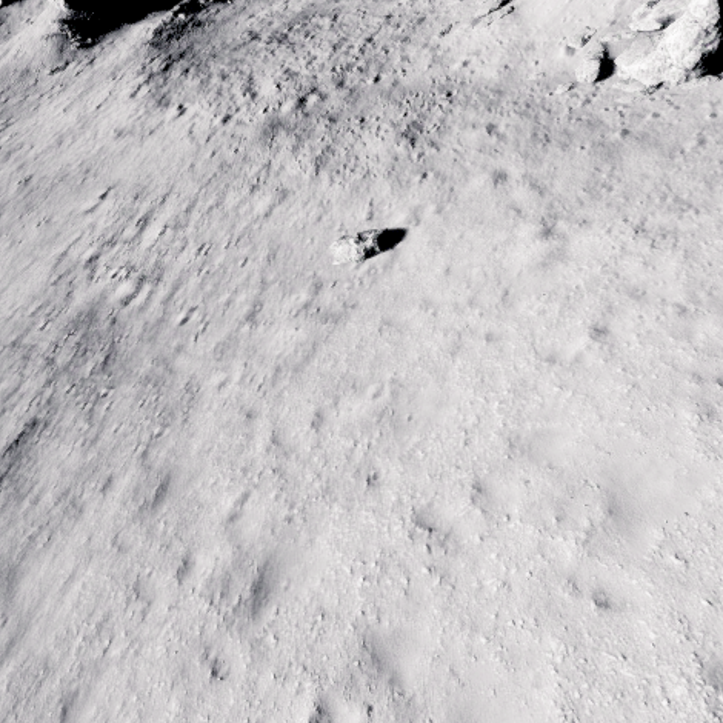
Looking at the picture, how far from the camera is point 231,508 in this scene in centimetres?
1006

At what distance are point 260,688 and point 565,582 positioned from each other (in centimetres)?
481

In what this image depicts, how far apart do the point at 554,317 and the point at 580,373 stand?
5.72 feet

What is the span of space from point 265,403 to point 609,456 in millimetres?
7593

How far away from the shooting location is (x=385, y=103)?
21798 mm

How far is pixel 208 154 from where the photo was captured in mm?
24745

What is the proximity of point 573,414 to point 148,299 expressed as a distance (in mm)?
15222

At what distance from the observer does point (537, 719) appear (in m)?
5.76

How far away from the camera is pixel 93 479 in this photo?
1249 centimetres

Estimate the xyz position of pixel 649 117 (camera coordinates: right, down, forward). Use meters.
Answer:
(7.83, -6.58, 14.64)

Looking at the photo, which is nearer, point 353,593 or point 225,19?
point 353,593

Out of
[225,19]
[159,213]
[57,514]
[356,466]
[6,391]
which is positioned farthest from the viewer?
[225,19]

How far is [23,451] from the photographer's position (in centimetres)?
1421

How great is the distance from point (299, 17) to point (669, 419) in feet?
128

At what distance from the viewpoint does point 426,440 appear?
9.55 meters

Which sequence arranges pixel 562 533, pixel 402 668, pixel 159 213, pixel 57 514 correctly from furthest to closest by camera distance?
pixel 159 213 → pixel 57 514 → pixel 562 533 → pixel 402 668

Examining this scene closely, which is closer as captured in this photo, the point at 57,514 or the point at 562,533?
the point at 562,533

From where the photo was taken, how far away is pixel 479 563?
741 centimetres

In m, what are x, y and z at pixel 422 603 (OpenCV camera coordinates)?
(0.91, 3.69, 7.25)

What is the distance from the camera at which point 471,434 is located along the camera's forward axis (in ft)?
30.4

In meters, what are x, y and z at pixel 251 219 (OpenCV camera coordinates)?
(-4.34, -5.45, 19.42)

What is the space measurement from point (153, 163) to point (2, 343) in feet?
40.9

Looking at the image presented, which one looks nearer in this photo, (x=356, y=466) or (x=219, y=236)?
(x=356, y=466)
